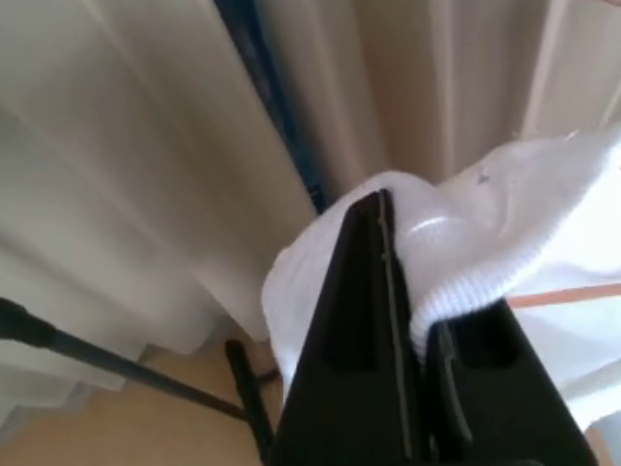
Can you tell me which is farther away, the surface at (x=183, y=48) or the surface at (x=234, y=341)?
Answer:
the surface at (x=234, y=341)
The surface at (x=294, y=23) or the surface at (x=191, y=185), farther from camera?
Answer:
the surface at (x=191, y=185)
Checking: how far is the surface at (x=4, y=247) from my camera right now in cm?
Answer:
70.7cm
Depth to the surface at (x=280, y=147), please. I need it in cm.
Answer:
74.9cm
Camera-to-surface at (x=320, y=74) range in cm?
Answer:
65.5cm
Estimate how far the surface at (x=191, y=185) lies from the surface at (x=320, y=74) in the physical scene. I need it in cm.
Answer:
25.5cm
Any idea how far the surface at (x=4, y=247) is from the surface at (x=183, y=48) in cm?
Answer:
35.6cm
